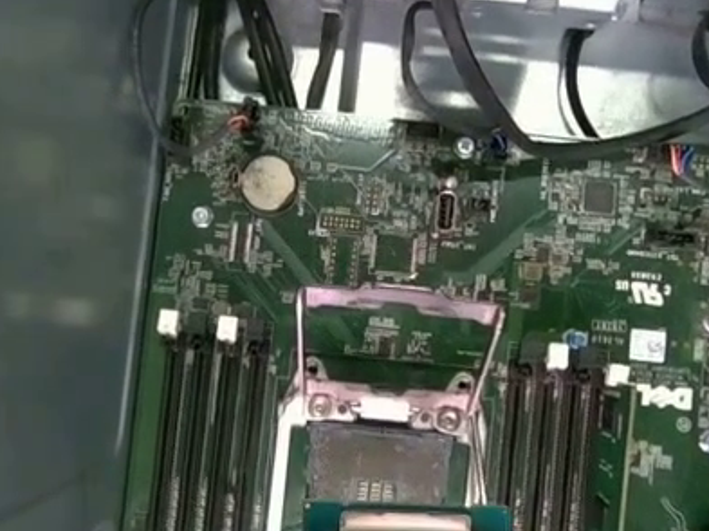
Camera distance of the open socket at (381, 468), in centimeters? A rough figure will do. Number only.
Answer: 26
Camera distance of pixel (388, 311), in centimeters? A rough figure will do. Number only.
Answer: 26
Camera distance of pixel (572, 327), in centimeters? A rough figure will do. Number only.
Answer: 26
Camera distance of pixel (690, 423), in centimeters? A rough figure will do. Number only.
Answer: 26
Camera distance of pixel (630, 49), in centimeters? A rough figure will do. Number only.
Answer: 29
